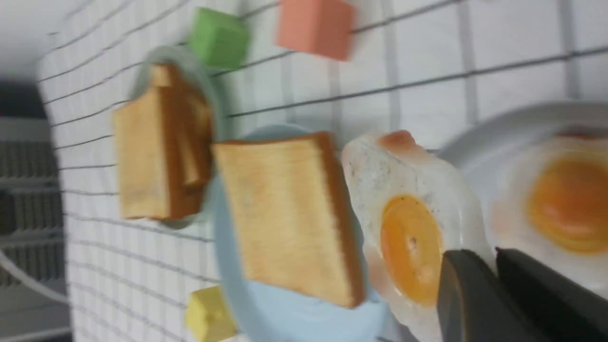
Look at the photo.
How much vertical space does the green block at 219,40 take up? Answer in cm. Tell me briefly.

It stands 3.4 centimetres high.

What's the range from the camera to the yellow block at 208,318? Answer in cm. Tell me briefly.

Close to 37.5 centimetres.

